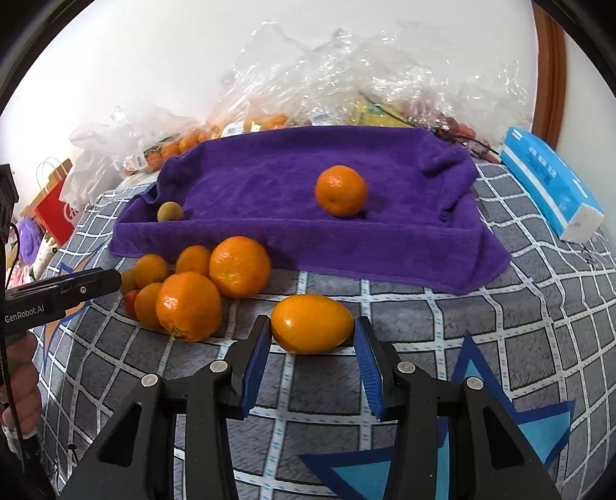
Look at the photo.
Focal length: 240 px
Q1. the round orange at pixel (340,190) vs the purple towel at pixel (269,180), which is further away
Answer in a sentence.
A1. The purple towel lies farther out.

Q2. Distance, the round orange at pixel (340,190) to the spot at pixel (367,65) in centimetres? Tell me briefly.
A2. ~26 cm

Q3. Give me the range from the camera to the checked cloth at pixel (442,326). I need it in centimetres. Tell me briefly.
A3. Approximately 12 cm.

Q4. Which object, the spot at pixel (404,118) or the spot at pixel (338,233), has more distance to the camera? Answer in a sentence.
A4. The spot at pixel (404,118) is further.

Q5. How far from the camera would you say the oval orange at pixel (312,326) is in centimetres? Tell me briefly.
A5. 11 cm or so.

Q6. Say which is nearer to the lens: the spot at pixel (286,325) or the spot at pixel (367,65). Answer in a sentence.
A6. The spot at pixel (286,325) is nearer the lens.

Q7. So how far is the checked cloth at pixel (442,326) from the purple towel at pixel (269,180) in centimetres? Tell me briefly.
A7. 22 cm or so.

